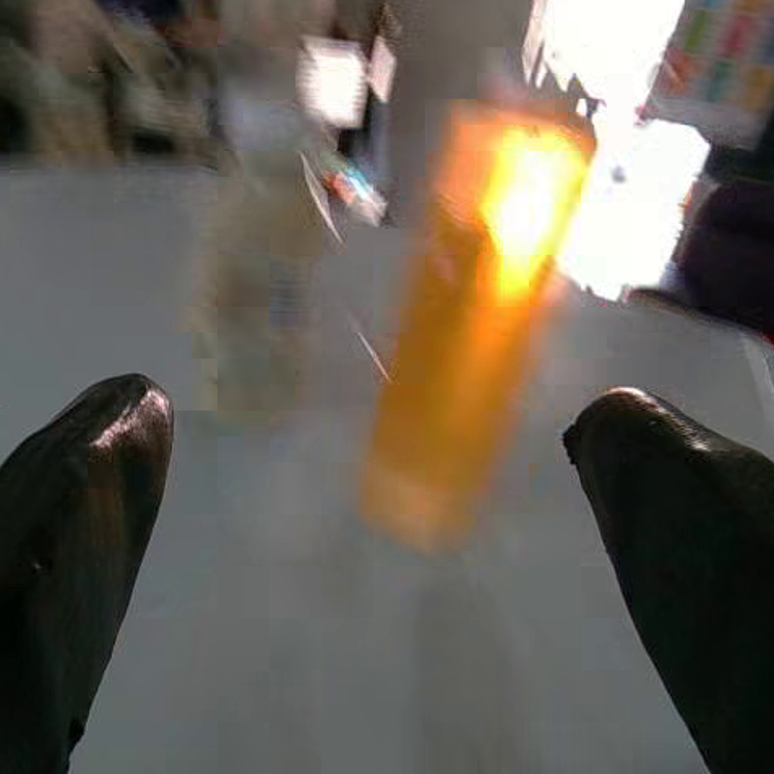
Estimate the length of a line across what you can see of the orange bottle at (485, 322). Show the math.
Physical size ≈ 4.8 cm
Endpoints: (405, 303), (534, 335)
Apparent size = sqrt((534 - 405)^2 + (335 - 303)^2) = 133 px
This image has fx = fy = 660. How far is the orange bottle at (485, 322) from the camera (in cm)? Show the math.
Depth = focal length * physical size / apparent size = 660 * 4.8 / 133 = 23.8 cm
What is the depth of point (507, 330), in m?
0.225
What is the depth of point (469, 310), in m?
0.225
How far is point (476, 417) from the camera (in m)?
0.237
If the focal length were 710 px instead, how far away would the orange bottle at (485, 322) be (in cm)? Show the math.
Depth = focal length * physical size / apparent size = 710 * 4.8 / 133 = 25.6 cm
